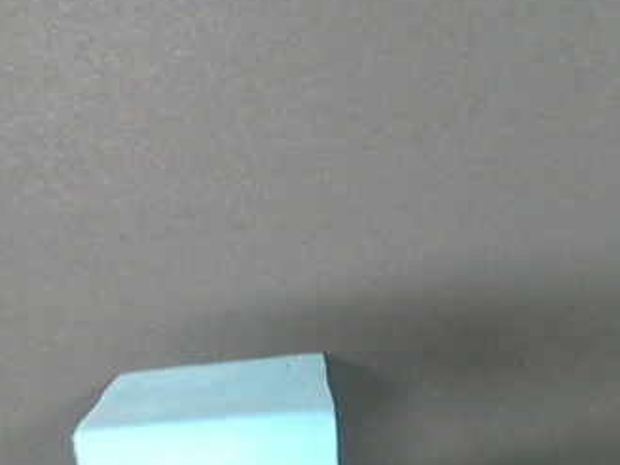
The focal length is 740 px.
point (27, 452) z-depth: 9in.
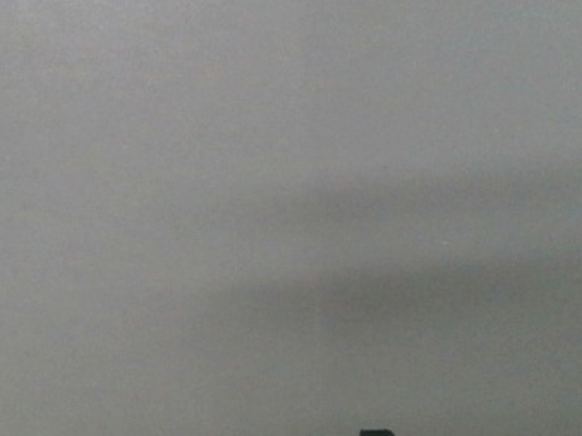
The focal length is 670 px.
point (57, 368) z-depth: 23in.
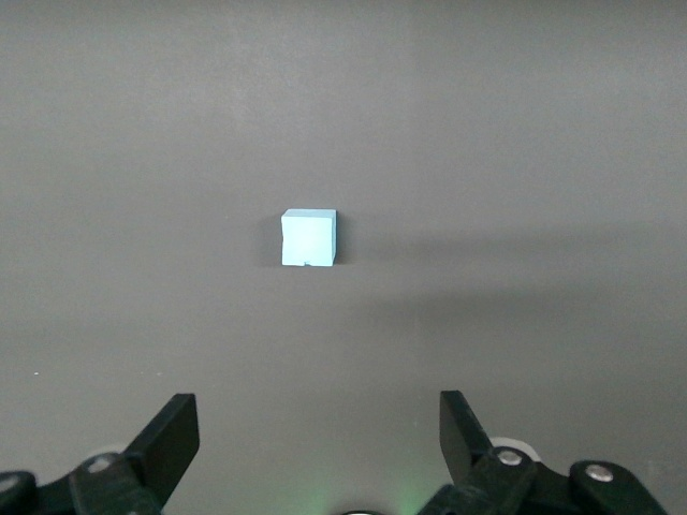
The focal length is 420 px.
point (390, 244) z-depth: 22in.
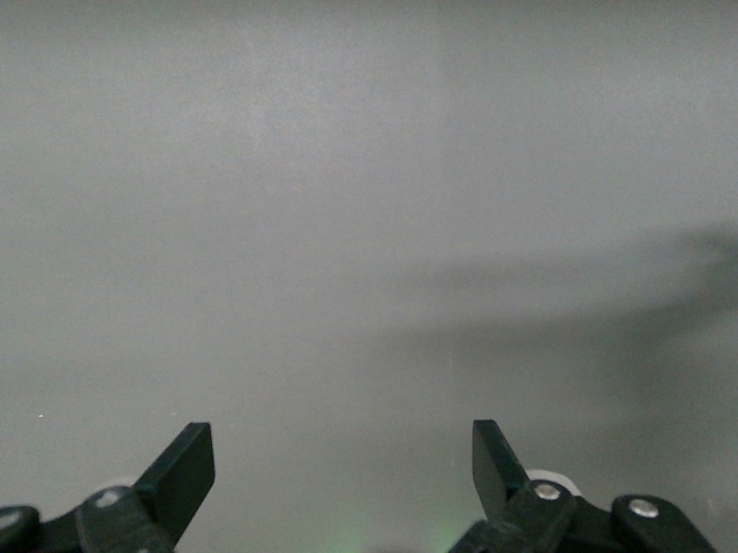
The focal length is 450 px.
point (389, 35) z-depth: 19in.
